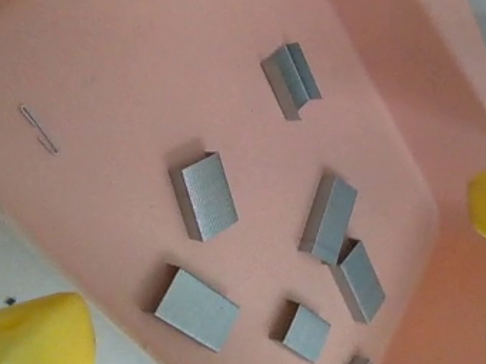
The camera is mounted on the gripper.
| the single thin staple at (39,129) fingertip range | 69 millimetres |
